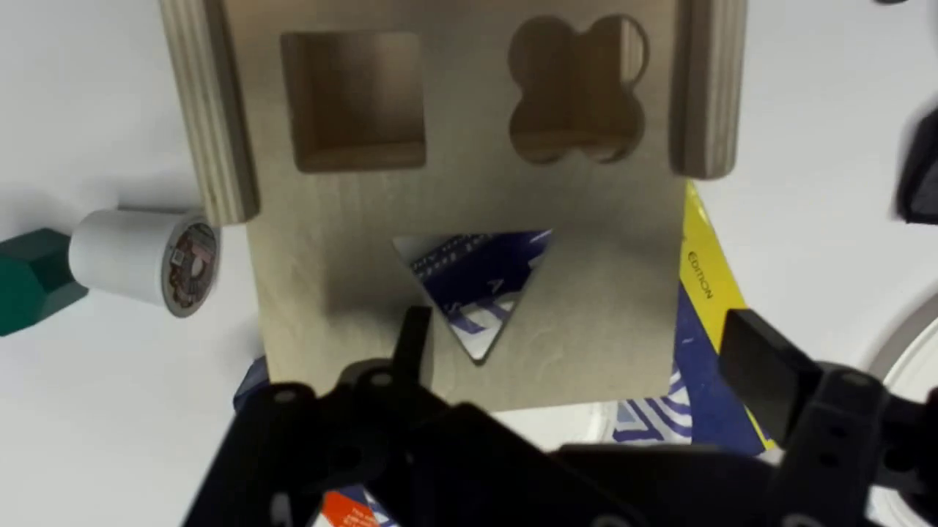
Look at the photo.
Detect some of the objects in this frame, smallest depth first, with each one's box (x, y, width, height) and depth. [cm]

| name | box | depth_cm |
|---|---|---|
| wooden shape sorter box | [163, 0, 583, 411] | 16.0 |
| green hexagonal block | [0, 229, 88, 107] | 23.3 |
| white plate | [493, 401, 124, 51] | 27.5 |

